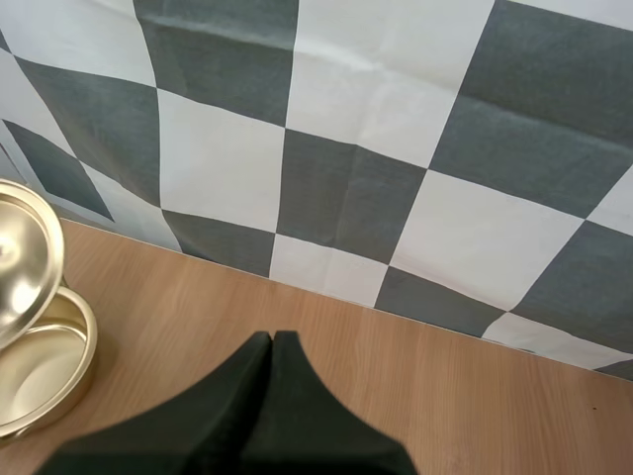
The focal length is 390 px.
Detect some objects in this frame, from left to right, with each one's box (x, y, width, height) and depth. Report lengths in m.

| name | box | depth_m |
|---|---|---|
| gold metal lid | [0, 180, 64, 169] | 0.361 |
| gold metal pot | [0, 180, 97, 264] | 0.418 |
| black white checkered cloth | [0, 0, 633, 379] | 0.377 |

